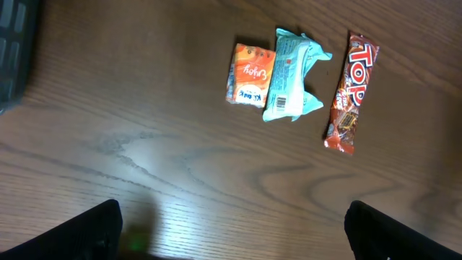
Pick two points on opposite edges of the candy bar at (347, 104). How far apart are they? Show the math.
Real size ≈ 17.6 cm
Opposite edges: (337, 150), (364, 37)
Size in the image = √((364 − 337)² + (150 − 37)²) = 116 px
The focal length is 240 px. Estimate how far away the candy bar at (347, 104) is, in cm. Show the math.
Distance = focal length × real size / size in the image = 240 × 17.6 / 116 = 36.4 cm
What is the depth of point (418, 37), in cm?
38.4
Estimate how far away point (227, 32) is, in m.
0.317
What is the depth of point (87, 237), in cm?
7.4
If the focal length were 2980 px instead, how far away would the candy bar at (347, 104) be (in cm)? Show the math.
Distance = focal length × real size / size in the image = 2980 × 17.6 / 116 = 452.1 cm
